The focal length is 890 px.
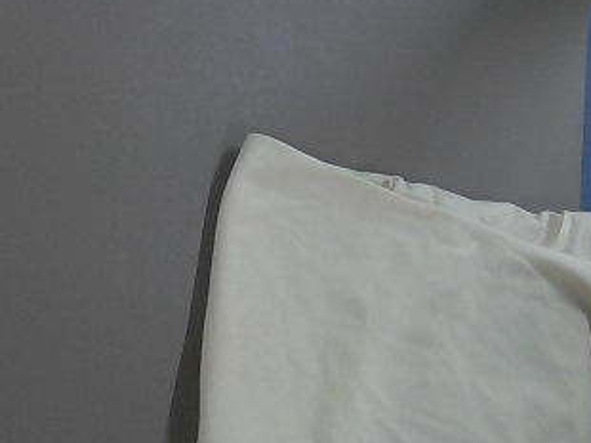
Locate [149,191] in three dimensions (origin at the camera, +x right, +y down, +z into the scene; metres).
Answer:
(-0.056, -0.011, 0.340)

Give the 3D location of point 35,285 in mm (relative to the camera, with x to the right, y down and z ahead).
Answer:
(-92, 23, 305)

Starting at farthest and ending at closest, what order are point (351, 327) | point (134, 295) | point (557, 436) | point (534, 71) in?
point (534, 71) > point (557, 436) > point (351, 327) > point (134, 295)

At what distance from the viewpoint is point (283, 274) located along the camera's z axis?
363mm

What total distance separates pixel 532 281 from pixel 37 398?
249 mm

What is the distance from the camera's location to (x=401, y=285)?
1.297 feet

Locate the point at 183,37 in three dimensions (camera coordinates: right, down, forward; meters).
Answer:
(-0.047, -0.077, 0.369)

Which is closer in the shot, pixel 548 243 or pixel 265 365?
pixel 265 365

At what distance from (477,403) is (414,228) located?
0.266 feet

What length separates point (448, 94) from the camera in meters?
0.445

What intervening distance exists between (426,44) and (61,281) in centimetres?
22.6

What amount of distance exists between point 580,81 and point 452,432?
0.219m

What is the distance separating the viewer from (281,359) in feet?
1.154

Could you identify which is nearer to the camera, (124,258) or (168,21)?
(124,258)

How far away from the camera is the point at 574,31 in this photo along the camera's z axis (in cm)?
51.1

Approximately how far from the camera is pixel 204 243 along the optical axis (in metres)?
0.348

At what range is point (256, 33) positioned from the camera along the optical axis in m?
0.391

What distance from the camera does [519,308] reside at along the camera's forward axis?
1.413ft

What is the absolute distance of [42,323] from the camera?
0.995 ft

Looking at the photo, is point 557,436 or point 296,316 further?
point 557,436

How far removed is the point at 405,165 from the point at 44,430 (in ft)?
0.678

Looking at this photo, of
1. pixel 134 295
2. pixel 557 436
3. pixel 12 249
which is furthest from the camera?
pixel 557 436

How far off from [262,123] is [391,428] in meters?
0.138
